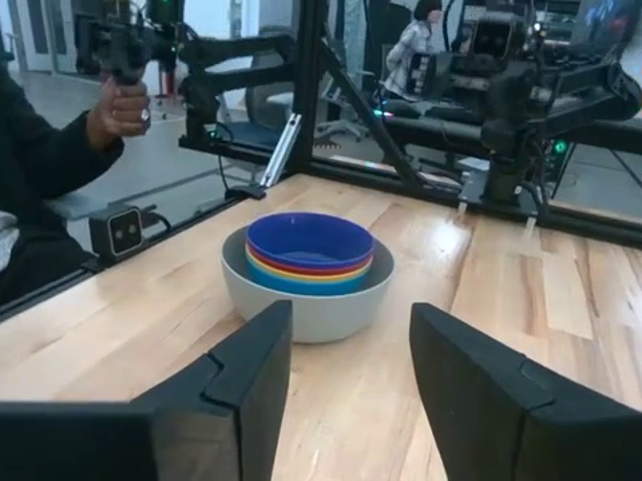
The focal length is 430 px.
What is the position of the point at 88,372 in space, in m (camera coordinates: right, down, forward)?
(-0.171, 0.097, 0.316)

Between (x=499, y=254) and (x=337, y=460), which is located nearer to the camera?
(x=337, y=460)

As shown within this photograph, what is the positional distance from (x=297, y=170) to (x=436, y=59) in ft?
1.16

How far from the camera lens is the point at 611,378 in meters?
0.37

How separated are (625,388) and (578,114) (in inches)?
19.47

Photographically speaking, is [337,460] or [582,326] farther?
[582,326]

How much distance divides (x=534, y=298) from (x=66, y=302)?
1.561ft

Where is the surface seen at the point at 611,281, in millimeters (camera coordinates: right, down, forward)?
(362, 51, 538)

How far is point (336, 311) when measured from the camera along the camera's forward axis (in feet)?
1.13

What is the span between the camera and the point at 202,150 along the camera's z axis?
914mm

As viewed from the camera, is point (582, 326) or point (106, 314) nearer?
point (106, 314)

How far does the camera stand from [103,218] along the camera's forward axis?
433 mm

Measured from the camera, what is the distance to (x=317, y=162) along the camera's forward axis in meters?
0.84

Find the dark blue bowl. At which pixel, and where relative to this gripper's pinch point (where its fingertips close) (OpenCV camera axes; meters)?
(308,241), offset (-0.023, -0.019, 0.329)

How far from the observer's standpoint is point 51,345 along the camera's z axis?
33.7 centimetres

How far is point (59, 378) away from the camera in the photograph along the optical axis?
1.011ft

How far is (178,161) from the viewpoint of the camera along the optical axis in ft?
12.35

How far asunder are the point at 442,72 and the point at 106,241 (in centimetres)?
43.5
